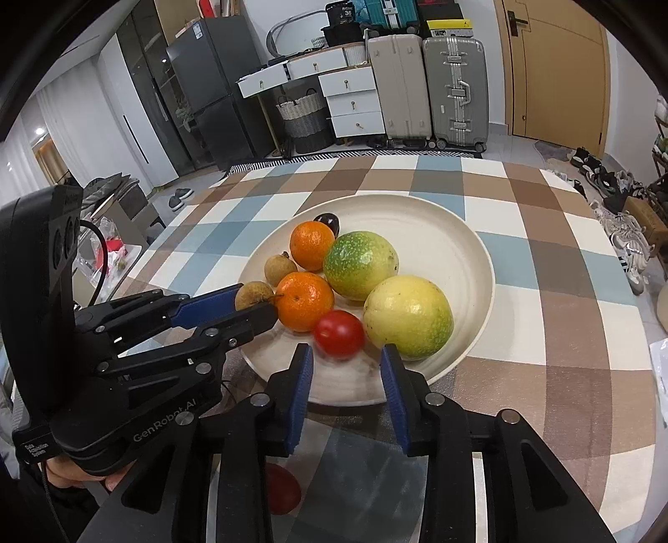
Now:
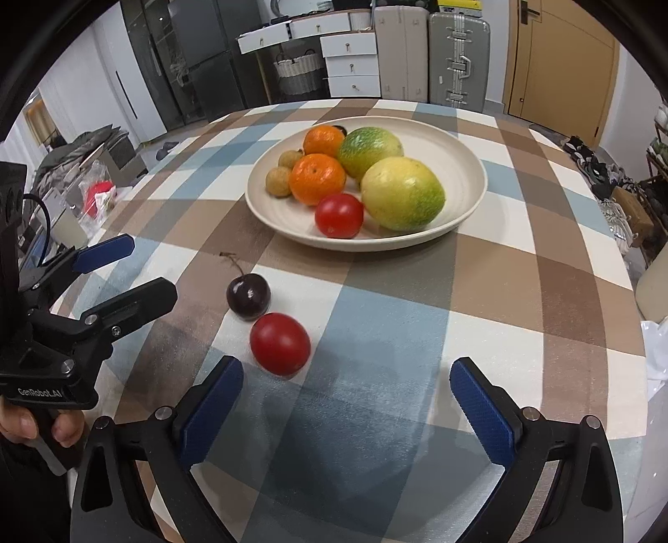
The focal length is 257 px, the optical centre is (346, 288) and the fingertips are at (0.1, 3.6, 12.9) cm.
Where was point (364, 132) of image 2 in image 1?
[349, 244]
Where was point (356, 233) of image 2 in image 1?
[355, 355]
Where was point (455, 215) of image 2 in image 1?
[458, 334]
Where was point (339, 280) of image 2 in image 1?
[332, 420]
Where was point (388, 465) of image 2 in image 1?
out of view
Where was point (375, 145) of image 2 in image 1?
[361, 265]
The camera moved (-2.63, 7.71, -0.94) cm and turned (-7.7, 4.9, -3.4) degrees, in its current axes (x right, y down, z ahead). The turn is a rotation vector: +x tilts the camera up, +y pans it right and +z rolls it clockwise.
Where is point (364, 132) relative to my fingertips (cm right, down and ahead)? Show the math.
Same point in image 1: (349, 244)
Lens distortion: too large to triangulate
Depth ~ 19.5 cm
Right of the camera ~ 1.6 cm
Down from the camera ~ -13.7 cm
From the fingertips = (right, down, depth) - fingertips = (1.6, -13.7, 19.5) - (0.1, 3.6, 12.9) = (1.5, -17.3, 6.6) cm
If I closed now, would that point be between the fingertips? no
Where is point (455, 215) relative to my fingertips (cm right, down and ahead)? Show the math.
Same point in image 1: (458, 334)
Lens distortion: too large to triangulate
Depth ~ 19.6 cm
Right of the camera ~ 9.2 cm
Down from the camera ~ -6.2 cm
From the fingertips = (right, down, depth) - fingertips = (9.2, -6.2, 19.6) - (0.1, 3.6, 12.9) = (9.1, -9.8, 6.7) cm
If I closed now, would that point be between the fingertips? no
